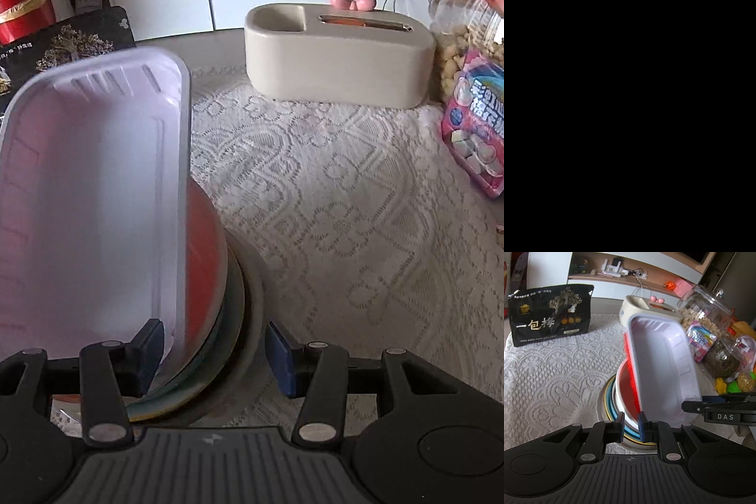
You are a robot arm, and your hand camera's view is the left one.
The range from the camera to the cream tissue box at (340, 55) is 0.36 m.
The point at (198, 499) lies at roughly 0.04 m from the camera.
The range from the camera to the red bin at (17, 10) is 0.86 m.
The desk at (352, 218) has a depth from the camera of 0.34 m.
